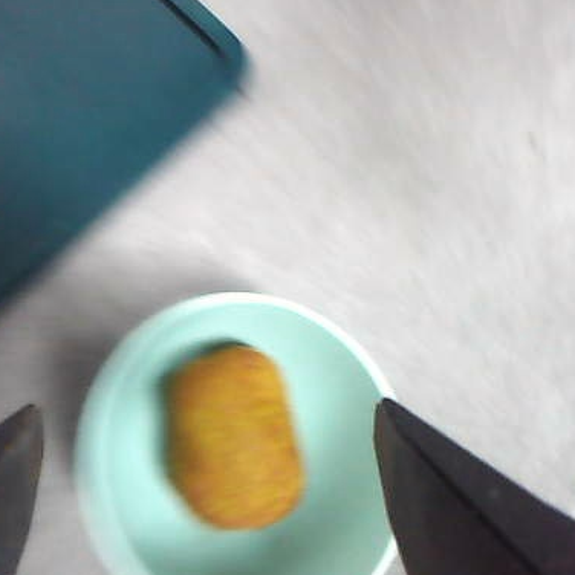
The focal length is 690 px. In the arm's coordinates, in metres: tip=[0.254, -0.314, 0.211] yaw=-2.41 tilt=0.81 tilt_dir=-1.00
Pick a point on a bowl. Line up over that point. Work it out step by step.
Bowl: at (324, 562)
Going straight down, the gripper lands at: (145, 511)
Error right in the picture ≈ 0.068 m
Error up in the picture ≈ -0.020 m
Picture right, in the arm's axes = (cos(yaw), sin(yaw)) = (cos(-2.41), sin(-2.41)) = (-0.744, -0.668)
Picture up, in the arm's axes = (-sin(yaw), cos(yaw)) = (0.668, -0.744)
Move = error right × picture right + error up × picture up = 0.068 × (-0.744, -0.668) + (-0.020) × (0.668, -0.744) = (-0.064, -0.031) m
Goal = tip + move = (0.254, -0.314) + (-0.064, -0.031) = (0.190, -0.345) m
Distance to move = √((-0.064)² + (-0.031)²) = 0.071 m
Lined up to begin with (within 0.02 m)? 0.071 ≥ 0.02, so no
